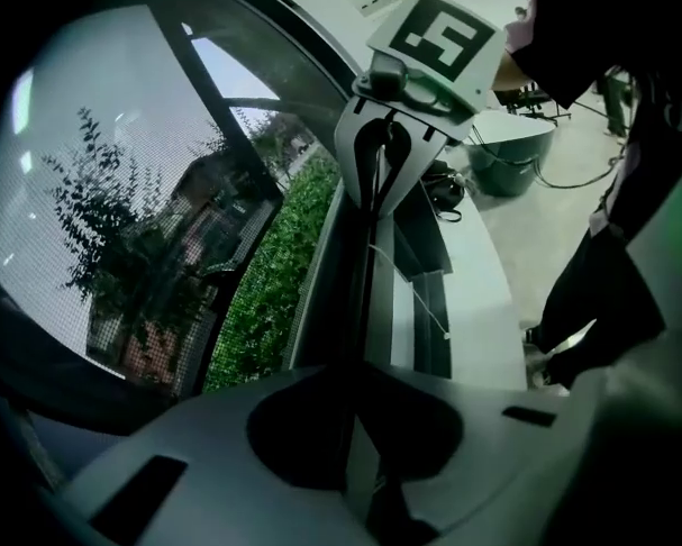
how far is the spot at (433,242) from the spot at (260,309) in real life
(Unit: cm) Format: JSON
Answer: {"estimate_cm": 69.0}
How far back from the lens is the spot at (260,309)? (Unit: cm) Format: JSON
Answer: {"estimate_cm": 53.3}
Estimate the camera's range to the spot at (410,351). (Unit: cm) Format: JSON
Answer: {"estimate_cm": 66.0}
